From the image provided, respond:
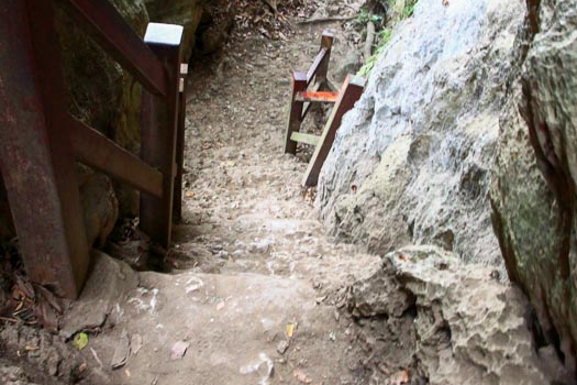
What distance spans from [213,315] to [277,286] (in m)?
0.40

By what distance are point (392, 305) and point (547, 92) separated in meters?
1.16

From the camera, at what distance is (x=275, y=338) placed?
2.55 m

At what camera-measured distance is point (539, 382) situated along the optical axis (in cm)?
179

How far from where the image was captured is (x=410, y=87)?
4.60 metres

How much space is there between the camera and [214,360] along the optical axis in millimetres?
2453

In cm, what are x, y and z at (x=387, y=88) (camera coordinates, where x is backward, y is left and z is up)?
(-512, -86, 91)

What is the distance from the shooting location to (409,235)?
12.2 ft

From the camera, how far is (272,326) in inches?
103

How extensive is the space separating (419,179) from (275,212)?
8.18 ft

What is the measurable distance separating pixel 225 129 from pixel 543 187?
27.8ft

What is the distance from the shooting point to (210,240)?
471 cm

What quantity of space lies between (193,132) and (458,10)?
6.02 metres

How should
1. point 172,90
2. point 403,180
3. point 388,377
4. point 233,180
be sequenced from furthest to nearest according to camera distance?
1. point 233,180
2. point 403,180
3. point 172,90
4. point 388,377

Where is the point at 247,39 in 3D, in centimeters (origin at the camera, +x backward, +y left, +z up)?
(-1192, 84, 316)

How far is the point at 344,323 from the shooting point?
2548 millimetres

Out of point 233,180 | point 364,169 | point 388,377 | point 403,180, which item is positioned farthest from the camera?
point 233,180

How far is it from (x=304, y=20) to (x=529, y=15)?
37.0 feet

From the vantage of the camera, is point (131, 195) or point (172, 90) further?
point (131, 195)

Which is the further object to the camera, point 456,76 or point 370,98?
point 370,98

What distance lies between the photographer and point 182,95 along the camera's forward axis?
460cm

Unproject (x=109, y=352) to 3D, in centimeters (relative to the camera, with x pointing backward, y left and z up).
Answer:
(-243, 71, -63)
